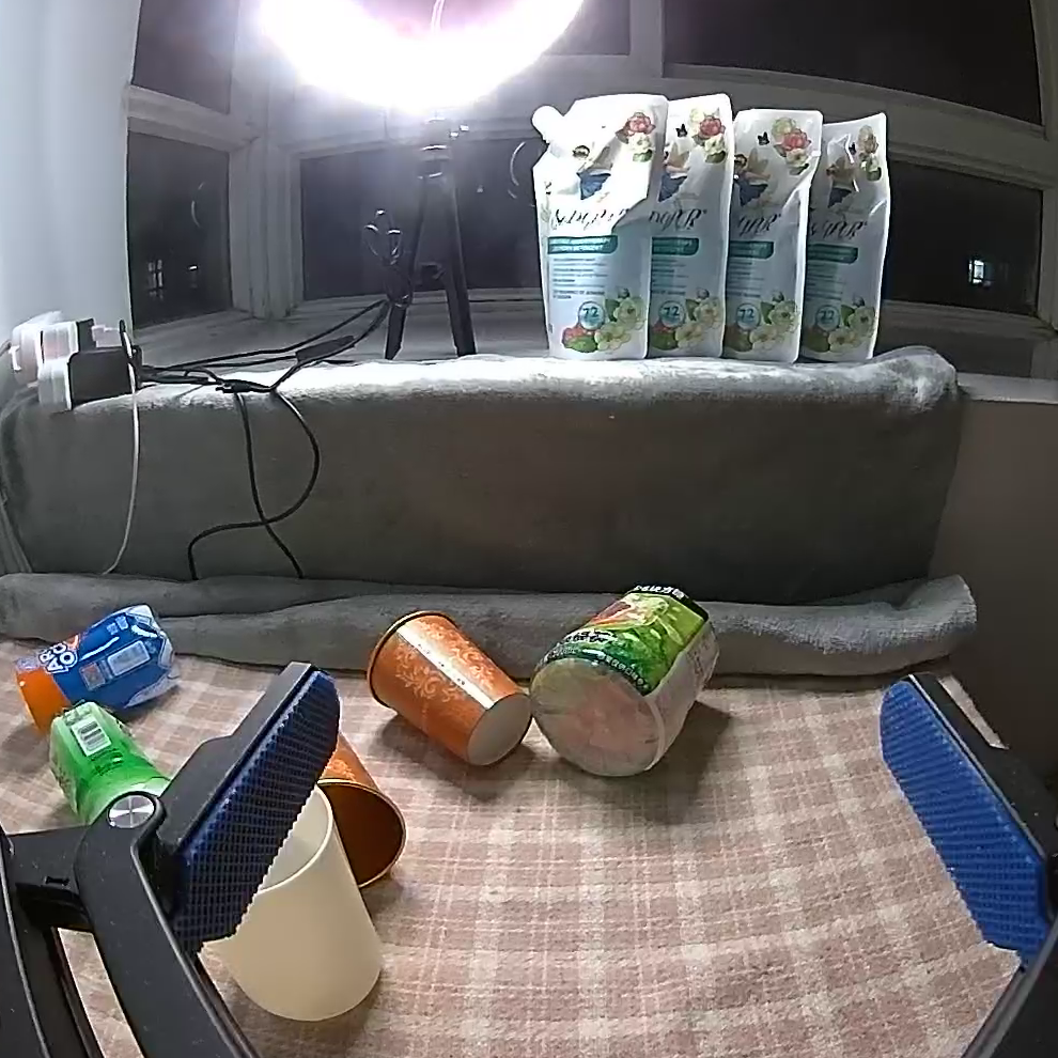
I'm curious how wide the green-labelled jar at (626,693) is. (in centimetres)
7.8 centimetres.
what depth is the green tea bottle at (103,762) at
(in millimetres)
242 millimetres.
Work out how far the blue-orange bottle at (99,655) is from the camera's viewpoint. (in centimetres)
33.0 centimetres.
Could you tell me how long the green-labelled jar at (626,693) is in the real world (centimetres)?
12.0 centimetres.
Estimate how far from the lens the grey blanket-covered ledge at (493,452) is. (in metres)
0.429 metres.
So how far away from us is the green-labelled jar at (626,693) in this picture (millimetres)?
316 millimetres.
